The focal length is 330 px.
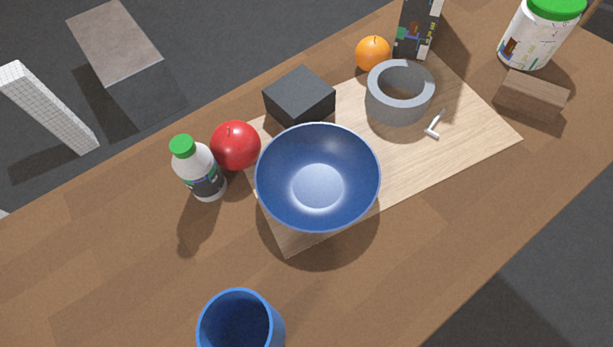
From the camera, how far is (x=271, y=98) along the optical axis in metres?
0.52

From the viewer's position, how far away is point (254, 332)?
40.0 cm

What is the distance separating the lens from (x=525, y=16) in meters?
0.53

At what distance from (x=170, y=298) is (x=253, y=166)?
21.9 cm

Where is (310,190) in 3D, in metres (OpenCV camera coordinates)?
(0.006, 0.026, 0.489)

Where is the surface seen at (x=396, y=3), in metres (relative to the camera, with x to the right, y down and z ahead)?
(0.195, -0.367, 0.706)

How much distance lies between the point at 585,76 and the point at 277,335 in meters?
0.67

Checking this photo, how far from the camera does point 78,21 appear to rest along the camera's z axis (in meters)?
1.57

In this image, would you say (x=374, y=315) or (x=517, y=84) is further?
(x=517, y=84)

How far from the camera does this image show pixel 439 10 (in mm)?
522

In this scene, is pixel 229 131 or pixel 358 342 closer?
pixel 358 342

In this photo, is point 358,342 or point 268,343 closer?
point 268,343

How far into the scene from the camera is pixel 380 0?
2006 mm

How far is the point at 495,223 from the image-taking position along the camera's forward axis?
45.5 centimetres

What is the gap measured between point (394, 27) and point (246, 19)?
61.28 inches

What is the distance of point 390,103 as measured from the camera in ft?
1.66

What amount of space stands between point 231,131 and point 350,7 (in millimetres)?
1833

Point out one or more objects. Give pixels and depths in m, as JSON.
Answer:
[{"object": "hex key", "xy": [433, 123], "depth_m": 0.533}, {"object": "bottle", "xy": [197, 168], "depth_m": 0.423}, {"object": "bowl", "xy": [317, 177], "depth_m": 0.500}]
